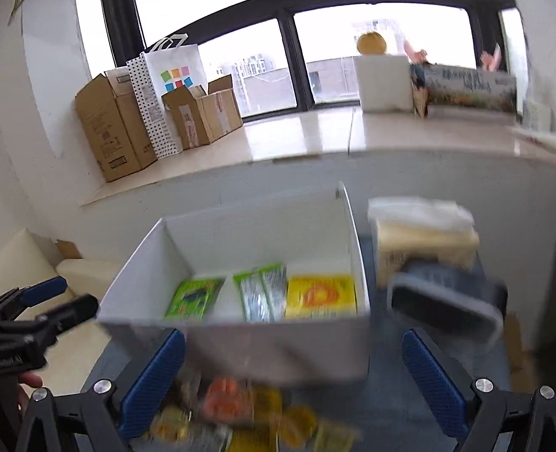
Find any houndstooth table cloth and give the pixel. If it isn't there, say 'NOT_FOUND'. NOT_FOUND
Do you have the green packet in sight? yes
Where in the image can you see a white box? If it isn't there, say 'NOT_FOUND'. (253, 352)
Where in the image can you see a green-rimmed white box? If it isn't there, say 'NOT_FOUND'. NOT_FOUND
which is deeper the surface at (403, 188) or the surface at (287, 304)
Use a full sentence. Between the surface at (287, 304) and the surface at (403, 188), the one that lies farther from the camera is the surface at (403, 188).
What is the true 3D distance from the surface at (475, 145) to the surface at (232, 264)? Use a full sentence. The surface at (475, 145) and the surface at (232, 264) sit about 49.8 cm from each other.
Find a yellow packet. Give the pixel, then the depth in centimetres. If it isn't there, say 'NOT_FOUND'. (321, 297), 31.8 cm
